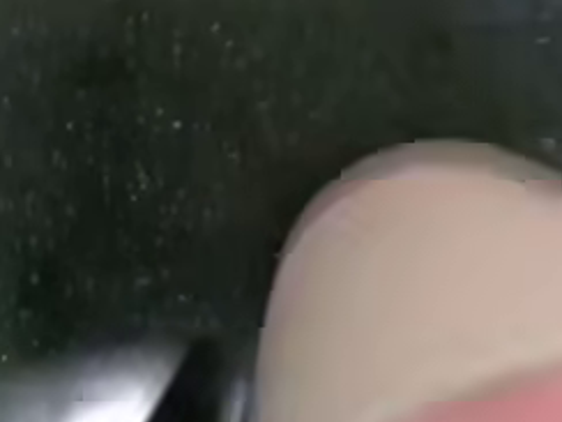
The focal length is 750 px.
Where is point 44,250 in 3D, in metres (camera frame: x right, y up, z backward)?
(-0.041, -0.007, -0.128)

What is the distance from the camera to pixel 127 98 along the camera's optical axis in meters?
0.129

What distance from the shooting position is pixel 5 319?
12.7cm

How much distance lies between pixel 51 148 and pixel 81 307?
2.9 cm

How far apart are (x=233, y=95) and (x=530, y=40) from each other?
0.065m

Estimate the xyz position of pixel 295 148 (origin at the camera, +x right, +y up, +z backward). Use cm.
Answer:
(0.3, 1.2, -14.1)

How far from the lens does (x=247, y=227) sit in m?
0.140

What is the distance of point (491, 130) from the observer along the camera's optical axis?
155mm

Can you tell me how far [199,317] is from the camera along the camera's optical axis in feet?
0.455

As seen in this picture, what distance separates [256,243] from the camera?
0.141 m

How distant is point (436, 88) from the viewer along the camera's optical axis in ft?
0.493

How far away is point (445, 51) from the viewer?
0.150m

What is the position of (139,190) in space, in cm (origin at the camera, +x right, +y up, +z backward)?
(-2.5, 0.4, -13.2)

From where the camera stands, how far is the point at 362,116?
0.145 meters

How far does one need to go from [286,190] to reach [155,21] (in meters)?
0.039

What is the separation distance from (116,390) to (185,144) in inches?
1.81

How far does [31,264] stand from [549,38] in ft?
0.372
